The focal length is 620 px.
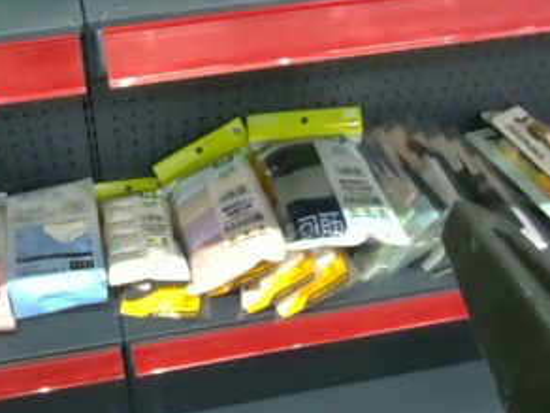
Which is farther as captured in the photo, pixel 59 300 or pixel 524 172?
pixel 524 172

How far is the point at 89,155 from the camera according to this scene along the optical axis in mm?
859

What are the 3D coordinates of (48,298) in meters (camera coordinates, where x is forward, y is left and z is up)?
(0.722, 0.275, -0.112)

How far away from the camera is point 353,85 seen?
94.9cm

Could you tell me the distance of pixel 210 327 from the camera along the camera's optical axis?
75.5 centimetres

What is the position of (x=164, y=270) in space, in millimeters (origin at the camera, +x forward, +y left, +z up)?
(757, 137, -79)

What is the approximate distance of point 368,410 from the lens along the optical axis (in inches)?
44.69

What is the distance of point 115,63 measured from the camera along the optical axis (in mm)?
432

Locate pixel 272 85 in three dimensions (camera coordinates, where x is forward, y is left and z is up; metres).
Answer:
(0.897, 0.010, 0.165)

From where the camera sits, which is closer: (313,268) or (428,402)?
(313,268)

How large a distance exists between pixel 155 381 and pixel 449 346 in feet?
1.830

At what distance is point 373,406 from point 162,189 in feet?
1.862

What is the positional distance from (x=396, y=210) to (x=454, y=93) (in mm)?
269

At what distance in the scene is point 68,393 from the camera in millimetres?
1066

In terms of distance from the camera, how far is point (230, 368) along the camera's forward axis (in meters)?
1.145

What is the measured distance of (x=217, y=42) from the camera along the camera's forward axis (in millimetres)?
453

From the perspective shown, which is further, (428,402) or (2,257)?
(428,402)

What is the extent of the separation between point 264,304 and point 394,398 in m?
0.499

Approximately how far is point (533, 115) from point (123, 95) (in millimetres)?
675

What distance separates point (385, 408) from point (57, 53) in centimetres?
92.1

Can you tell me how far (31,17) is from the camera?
424 mm
